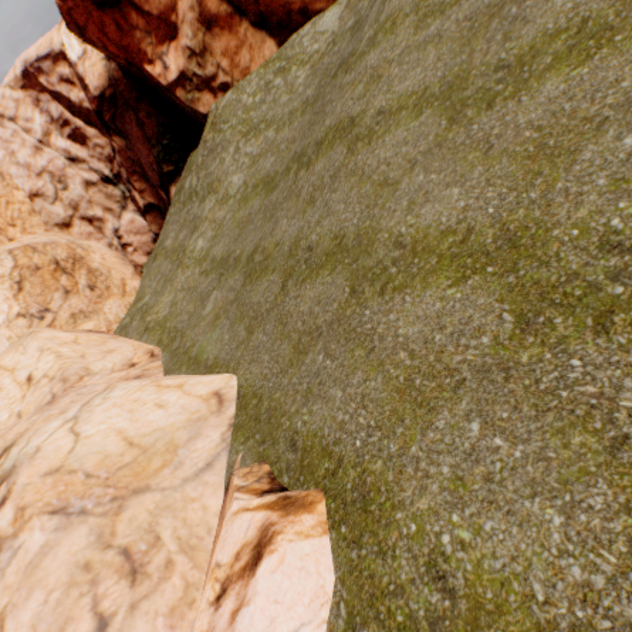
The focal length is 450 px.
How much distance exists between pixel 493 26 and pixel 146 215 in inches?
1384

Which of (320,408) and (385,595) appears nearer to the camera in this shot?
(385,595)

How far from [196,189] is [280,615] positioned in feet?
74.5

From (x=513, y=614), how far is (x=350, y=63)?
45.6ft

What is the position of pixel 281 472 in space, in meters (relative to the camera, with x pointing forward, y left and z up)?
(5.95, 0.46, -2.13)

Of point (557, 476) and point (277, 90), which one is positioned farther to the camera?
point (277, 90)

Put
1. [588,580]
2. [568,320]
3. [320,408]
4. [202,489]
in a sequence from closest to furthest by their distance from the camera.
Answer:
[588,580] → [568,320] → [320,408] → [202,489]

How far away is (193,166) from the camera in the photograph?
26.5 m

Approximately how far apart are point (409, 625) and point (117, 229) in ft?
189

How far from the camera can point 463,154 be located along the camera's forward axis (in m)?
6.54

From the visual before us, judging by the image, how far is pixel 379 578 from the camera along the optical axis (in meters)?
3.65

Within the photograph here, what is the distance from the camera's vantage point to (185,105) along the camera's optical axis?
2633cm

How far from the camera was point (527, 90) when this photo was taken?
6211mm

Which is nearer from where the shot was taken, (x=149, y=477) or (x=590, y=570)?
(x=590, y=570)

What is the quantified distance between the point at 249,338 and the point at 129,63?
25.1 m

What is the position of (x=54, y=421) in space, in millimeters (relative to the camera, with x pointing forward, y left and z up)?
(9860, 5604, -2312)

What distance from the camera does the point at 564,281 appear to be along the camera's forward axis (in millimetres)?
4039

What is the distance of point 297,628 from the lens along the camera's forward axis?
3.95 metres

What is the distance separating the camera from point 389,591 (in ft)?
11.5

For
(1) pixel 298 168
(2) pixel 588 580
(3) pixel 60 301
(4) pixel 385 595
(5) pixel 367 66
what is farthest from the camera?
(3) pixel 60 301

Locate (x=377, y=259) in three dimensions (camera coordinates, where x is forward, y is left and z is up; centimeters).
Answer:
(678, -91, 80)

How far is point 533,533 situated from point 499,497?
1.23ft

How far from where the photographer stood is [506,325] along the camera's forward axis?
13.9ft
